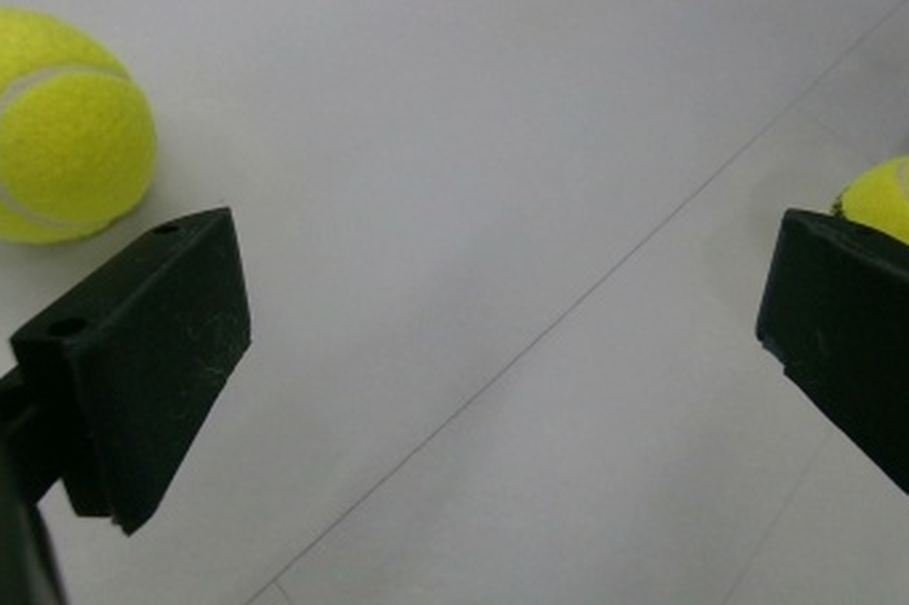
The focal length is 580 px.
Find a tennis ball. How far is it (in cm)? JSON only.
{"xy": [27, 137], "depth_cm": 14.6}
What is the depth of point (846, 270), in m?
0.078
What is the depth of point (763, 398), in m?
0.203
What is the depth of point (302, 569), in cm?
15.3
